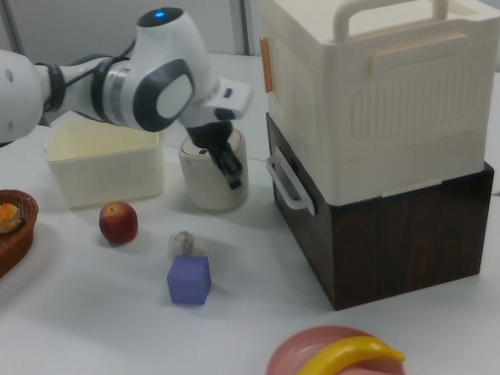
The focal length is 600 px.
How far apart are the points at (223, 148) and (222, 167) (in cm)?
5.6
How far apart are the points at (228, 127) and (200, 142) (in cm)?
5.3
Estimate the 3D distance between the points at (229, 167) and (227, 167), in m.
0.012
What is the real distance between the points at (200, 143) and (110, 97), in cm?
19.3
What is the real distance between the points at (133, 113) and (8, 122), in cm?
20.4
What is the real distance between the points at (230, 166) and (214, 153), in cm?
4.0
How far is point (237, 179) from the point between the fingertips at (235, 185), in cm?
2.9
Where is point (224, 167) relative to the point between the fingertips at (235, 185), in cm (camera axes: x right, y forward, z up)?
-2.1, -5.8, 3.0
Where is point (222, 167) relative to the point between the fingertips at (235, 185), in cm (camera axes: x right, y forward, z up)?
-2.5, -6.0, 3.0
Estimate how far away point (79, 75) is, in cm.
85.0
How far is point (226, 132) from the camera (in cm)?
96.3
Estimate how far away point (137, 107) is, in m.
0.801
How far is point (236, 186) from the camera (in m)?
1.063
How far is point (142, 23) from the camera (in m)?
0.826
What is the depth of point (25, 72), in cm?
65.0
